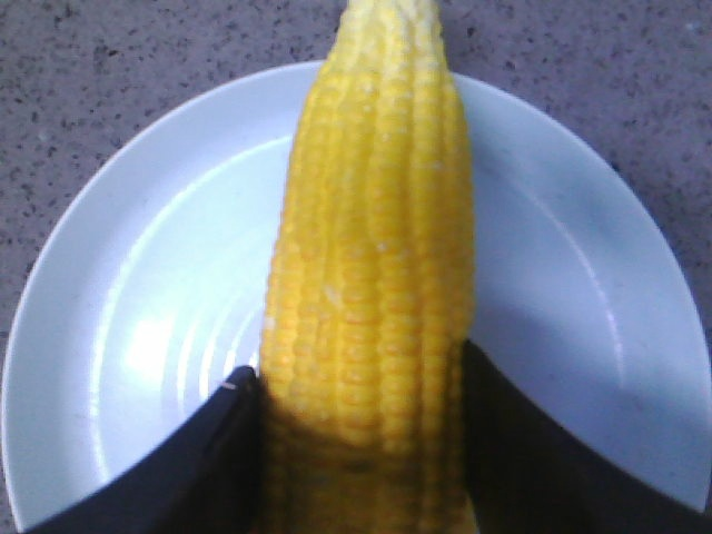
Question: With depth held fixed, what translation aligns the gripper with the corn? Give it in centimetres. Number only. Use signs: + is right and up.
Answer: +0.1, +2.6

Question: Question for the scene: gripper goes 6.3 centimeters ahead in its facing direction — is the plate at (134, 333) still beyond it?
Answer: No

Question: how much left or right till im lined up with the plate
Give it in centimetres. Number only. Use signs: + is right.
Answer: -6.9

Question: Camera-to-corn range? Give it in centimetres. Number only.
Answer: 10.3

